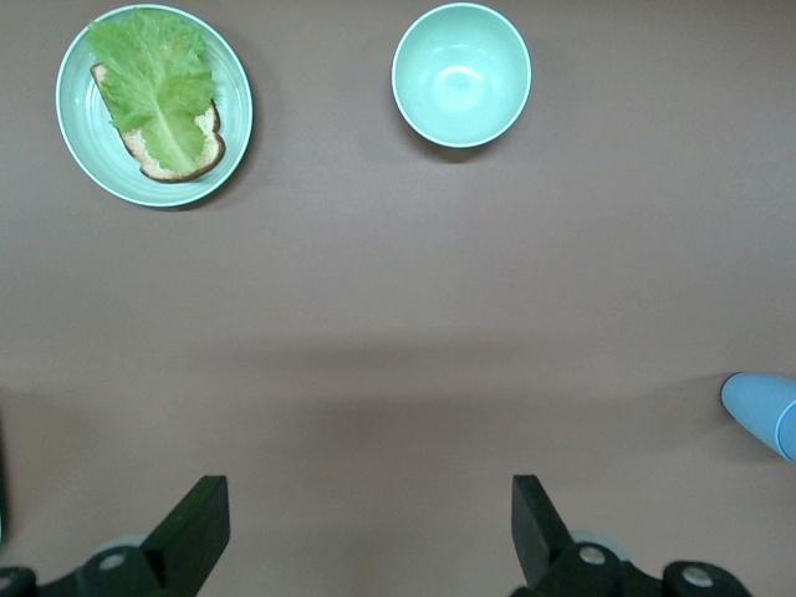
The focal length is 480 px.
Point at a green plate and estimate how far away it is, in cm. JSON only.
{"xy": [95, 143], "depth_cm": 51.2}
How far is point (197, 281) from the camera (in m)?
0.542
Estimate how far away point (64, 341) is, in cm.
54.9
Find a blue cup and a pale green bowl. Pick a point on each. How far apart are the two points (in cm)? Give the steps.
Blue cup: pixel (761, 398), depth: about 49.8 cm
Pale green bowl: pixel (463, 61), depth: about 50.4 cm
Difference across the image: about 47.1 cm
Depth difference = 50.4 - 49.8 = 0.6 cm
Total distance = sqrt(difference across the image^2 + depth difference^2) = sqrt(47.1^2 + 0.6^2) = 47.1 cm
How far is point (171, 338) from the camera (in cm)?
55.0
